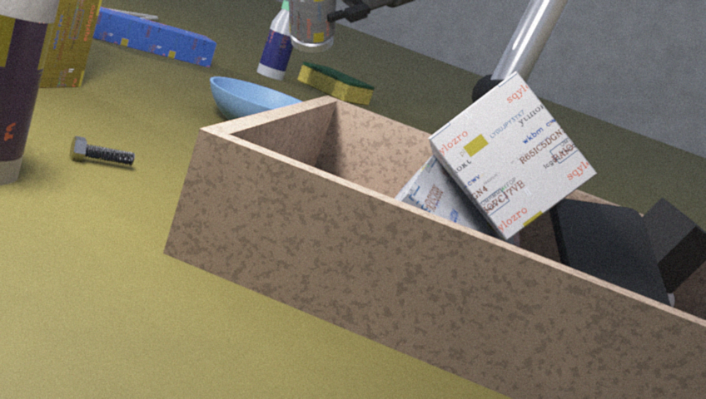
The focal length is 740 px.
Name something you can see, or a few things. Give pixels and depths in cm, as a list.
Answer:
- box (674, 243): 55.5 cm
- jar (311, 25): 98.3 cm

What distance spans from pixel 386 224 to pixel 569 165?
137 mm

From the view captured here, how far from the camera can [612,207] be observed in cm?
51.6

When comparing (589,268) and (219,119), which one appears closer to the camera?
(589,268)

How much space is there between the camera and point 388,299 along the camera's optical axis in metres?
0.395

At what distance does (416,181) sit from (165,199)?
0.558ft

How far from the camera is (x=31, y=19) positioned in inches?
15.76

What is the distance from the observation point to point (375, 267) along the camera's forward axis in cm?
39.3

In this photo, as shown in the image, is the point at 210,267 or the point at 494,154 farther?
the point at 494,154

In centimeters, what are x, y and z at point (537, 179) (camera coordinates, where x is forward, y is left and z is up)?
(45.5, -11.3, 1.2)

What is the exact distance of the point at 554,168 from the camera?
0.454 metres

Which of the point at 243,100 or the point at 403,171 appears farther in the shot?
the point at 243,100

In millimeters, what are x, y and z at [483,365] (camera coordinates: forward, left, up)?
(392, -69, -88)

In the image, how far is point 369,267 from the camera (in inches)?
15.51

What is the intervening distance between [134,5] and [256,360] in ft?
4.438

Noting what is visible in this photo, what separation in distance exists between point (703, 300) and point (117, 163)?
499mm

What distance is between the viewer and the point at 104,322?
32.6 centimetres

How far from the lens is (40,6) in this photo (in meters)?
0.402
